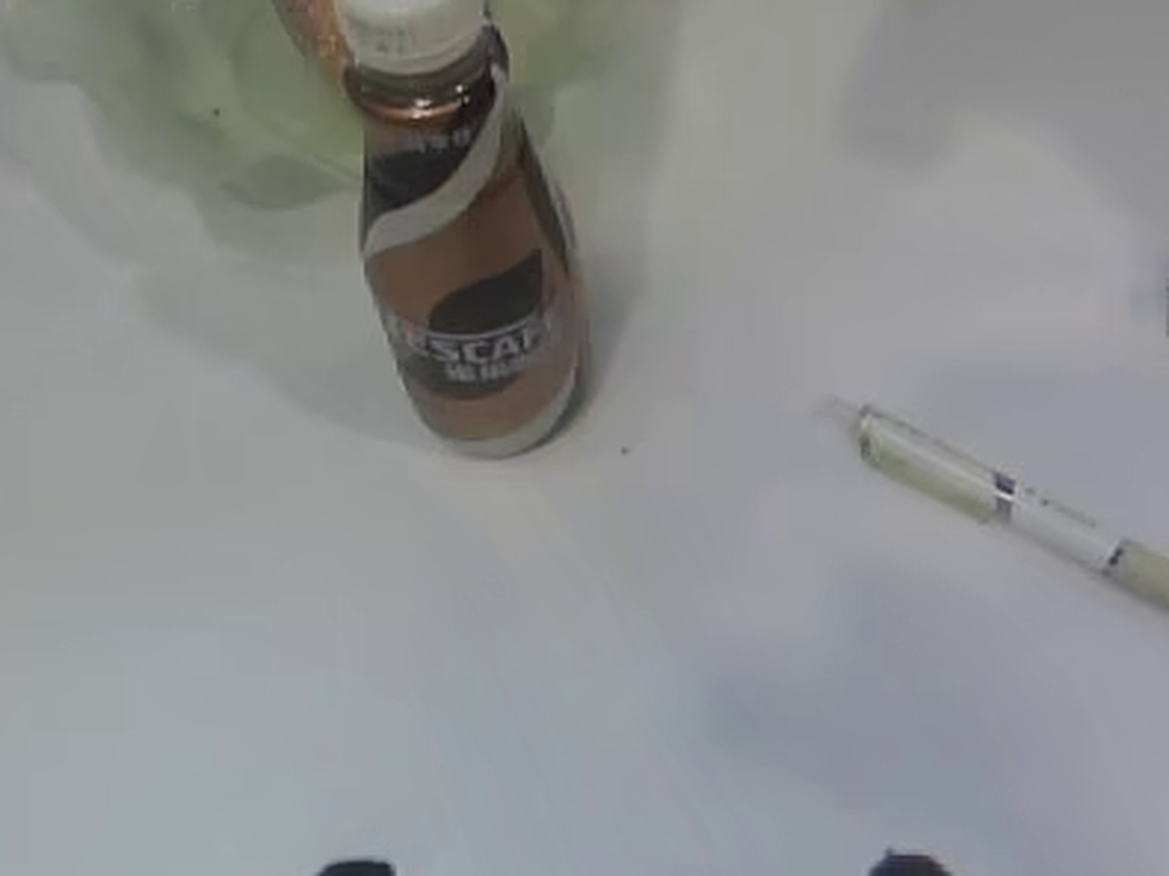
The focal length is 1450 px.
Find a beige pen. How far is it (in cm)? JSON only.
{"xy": [930, 466], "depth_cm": 42.4}
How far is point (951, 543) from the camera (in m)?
0.423
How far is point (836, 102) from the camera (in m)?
0.497
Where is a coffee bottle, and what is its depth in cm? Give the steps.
Pixel: (469, 255)
Endpoints: (363, 214), (537, 154)
Size in the image = √((537 - 363)² + (214 - 154)²) = 184 px
True size ≈ 4.5 cm
Distance = focal length · true size / size in the image = 1450 · 4.5 / 184 = 35.5 cm
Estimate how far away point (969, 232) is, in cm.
47.0
